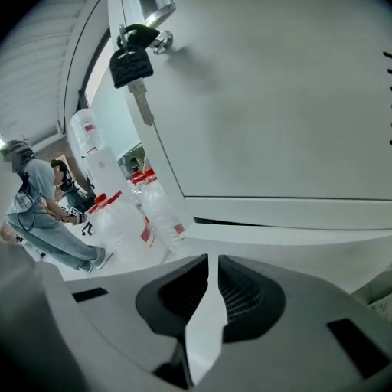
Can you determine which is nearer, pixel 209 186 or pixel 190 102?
pixel 190 102

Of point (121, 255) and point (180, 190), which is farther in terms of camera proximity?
point (121, 255)

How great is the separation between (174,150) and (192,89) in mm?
54

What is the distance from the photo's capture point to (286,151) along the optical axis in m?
0.058

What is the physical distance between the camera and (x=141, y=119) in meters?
0.106

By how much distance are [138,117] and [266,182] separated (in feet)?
0.461

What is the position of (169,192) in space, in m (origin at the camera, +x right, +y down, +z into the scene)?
(-0.034, -0.004, 0.148)

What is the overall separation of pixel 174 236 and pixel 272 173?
62.3cm

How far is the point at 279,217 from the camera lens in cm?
8.5

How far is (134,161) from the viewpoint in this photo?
1259mm

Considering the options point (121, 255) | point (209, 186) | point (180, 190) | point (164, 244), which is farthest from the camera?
point (164, 244)

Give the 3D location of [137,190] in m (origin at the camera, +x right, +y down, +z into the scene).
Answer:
(-0.369, -0.031, 0.702)

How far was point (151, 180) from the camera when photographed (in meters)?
0.572

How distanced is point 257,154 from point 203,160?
0.044 metres

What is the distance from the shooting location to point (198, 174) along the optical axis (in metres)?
0.107

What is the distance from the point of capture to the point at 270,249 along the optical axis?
96 millimetres

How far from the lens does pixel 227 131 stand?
0.237 ft
